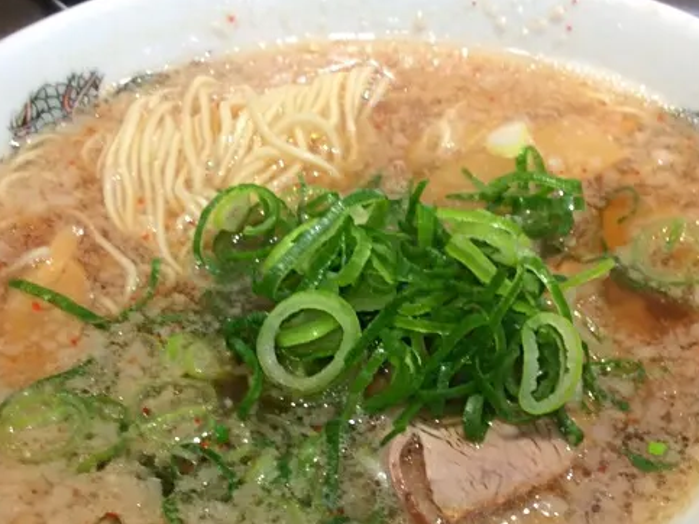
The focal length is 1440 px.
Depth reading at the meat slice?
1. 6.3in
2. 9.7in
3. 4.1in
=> 2. 9.7in
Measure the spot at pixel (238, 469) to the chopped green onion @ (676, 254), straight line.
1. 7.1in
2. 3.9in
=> 2. 3.9in
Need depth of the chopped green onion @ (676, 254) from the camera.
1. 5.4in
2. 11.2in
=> 2. 11.2in
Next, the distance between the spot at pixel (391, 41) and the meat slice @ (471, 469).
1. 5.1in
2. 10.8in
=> 1. 5.1in
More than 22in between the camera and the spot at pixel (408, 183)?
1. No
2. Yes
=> 1. No
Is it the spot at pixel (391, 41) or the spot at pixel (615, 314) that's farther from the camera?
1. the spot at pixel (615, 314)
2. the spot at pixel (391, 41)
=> 2. the spot at pixel (391, 41)
